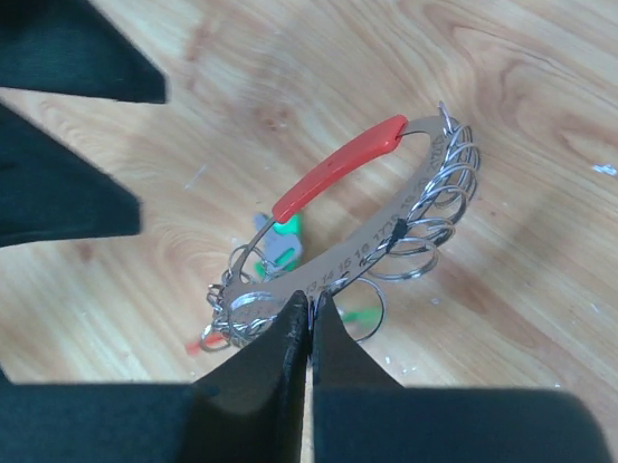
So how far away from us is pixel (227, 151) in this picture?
About 315 millimetres.

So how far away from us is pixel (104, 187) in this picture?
About 132 millimetres.

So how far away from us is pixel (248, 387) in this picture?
About 77 millimetres.

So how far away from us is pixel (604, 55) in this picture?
About 233 millimetres.

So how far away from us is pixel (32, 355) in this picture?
About 360 millimetres.

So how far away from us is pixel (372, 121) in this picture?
About 278 millimetres.

